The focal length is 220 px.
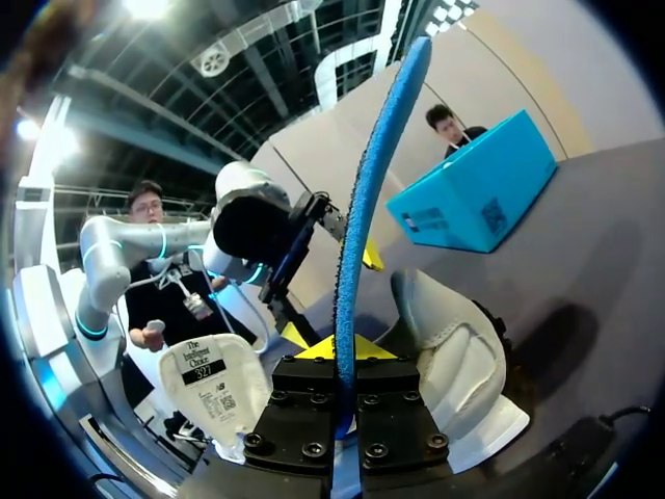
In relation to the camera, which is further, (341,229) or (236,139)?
(236,139)

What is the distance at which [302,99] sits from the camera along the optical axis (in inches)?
192.53

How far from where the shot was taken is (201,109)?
3146mm

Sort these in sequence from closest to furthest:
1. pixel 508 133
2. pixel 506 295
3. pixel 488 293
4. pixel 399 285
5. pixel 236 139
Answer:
pixel 399 285, pixel 506 295, pixel 488 293, pixel 508 133, pixel 236 139

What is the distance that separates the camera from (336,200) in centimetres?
162.0

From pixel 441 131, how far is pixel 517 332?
5.004ft

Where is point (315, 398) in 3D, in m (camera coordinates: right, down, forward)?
(-0.011, 0.050, 0.064)

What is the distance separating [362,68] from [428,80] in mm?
4709

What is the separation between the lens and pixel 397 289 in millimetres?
111

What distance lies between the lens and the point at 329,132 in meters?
1.620

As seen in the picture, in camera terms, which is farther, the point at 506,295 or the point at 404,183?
the point at 404,183

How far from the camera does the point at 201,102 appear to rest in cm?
298.3

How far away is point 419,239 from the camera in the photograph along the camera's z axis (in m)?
0.546

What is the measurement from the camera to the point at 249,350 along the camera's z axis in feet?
0.422

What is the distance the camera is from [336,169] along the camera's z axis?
162.1 centimetres

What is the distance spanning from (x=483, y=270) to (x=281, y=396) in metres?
0.283

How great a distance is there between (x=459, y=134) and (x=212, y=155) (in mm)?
5860

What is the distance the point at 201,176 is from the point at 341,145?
5435 mm

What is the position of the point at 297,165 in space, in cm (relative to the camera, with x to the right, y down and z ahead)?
(-38.1, -69.2, 156.3)

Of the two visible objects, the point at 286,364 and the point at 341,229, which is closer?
the point at 286,364

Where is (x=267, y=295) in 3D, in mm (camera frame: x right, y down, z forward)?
(-86, 44, 224)

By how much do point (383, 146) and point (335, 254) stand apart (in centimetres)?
160.2

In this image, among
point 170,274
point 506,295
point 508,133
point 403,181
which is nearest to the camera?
point 506,295
